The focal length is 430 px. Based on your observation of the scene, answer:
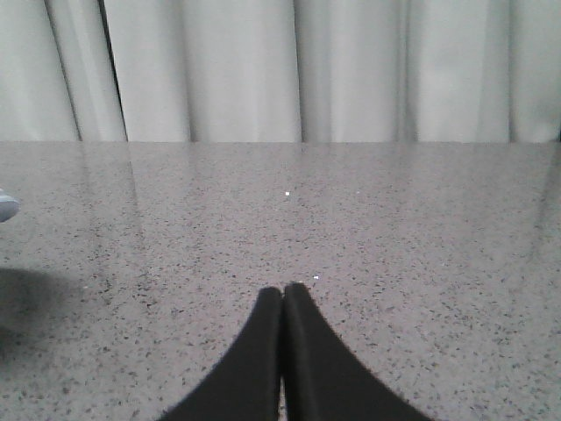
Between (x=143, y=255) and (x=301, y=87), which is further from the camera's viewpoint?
(x=301, y=87)

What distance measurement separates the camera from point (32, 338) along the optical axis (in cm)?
24.7

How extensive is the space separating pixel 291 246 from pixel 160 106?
0.379 m

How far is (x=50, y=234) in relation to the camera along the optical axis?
14.49 inches

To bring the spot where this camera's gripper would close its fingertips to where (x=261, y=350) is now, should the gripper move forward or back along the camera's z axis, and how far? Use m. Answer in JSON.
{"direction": "back", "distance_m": 0.036}

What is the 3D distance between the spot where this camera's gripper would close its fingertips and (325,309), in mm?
152

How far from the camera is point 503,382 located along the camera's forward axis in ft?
0.683

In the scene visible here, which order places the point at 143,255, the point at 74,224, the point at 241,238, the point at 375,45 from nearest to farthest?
1. the point at 143,255
2. the point at 241,238
3. the point at 74,224
4. the point at 375,45

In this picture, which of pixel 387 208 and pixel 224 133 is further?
pixel 224 133

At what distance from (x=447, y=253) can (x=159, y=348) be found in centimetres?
21.4

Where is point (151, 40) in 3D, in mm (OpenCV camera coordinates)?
(-180, -218, 587)

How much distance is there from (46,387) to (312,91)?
0.505 metres

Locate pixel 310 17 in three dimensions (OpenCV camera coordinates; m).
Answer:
(0.037, -0.250, 0.586)

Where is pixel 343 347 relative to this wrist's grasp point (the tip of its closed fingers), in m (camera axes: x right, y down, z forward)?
(0.011, -0.004, -0.035)

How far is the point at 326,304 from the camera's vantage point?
0.879ft

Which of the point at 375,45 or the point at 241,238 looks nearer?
the point at 241,238

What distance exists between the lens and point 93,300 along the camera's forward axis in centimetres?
27.9

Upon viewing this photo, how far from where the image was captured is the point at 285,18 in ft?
1.876

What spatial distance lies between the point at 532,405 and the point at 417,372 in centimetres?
5.1

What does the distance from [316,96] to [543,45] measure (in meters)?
0.308

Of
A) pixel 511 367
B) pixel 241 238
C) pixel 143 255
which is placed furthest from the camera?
pixel 241 238

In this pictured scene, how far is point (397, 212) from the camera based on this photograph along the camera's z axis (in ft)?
1.288

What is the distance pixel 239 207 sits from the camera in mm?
413

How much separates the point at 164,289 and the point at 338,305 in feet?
0.379

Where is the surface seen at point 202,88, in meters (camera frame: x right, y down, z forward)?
(-0.119, -0.167, 0.635)

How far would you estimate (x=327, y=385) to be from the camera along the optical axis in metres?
0.069

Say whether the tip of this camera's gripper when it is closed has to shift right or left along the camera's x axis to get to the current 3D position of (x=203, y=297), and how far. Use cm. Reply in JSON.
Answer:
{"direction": "left", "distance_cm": 5.2}
